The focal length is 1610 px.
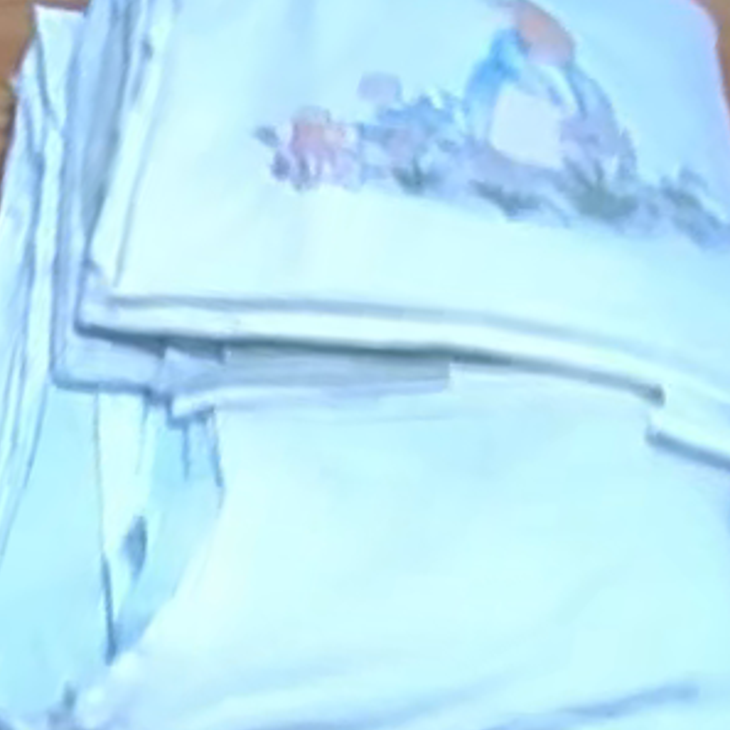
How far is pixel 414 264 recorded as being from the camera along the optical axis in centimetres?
65.2

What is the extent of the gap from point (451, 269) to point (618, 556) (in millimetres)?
146

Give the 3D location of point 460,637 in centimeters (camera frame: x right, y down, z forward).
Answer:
(3.2, 9.0, 53.4)

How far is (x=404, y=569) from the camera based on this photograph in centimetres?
55.9

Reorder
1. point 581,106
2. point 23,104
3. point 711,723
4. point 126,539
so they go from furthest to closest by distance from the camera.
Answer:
point 23,104, point 581,106, point 126,539, point 711,723

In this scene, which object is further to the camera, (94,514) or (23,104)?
(23,104)

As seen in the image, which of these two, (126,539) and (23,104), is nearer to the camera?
(126,539)

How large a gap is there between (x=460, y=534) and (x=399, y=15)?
0.27 m

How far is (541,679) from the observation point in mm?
523

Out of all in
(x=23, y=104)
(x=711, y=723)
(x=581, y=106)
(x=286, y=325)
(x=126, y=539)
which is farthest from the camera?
(x=23, y=104)

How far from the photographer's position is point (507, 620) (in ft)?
1.77

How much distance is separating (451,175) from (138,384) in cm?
15.8

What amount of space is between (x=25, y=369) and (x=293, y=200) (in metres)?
0.13

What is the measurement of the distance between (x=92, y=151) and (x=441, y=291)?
189 millimetres

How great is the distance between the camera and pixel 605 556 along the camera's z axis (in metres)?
0.56

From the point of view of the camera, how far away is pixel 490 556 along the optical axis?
56.1 centimetres

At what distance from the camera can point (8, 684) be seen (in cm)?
53.1

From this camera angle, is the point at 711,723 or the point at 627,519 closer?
the point at 711,723

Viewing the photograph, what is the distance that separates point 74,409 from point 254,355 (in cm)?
7.6

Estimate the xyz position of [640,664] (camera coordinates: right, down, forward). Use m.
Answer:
(0.090, 0.098, 0.531)

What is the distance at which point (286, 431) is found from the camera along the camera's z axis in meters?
0.62

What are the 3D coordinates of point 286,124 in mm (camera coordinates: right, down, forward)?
(-34, -104, 696)

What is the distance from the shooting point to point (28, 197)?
0.74 m
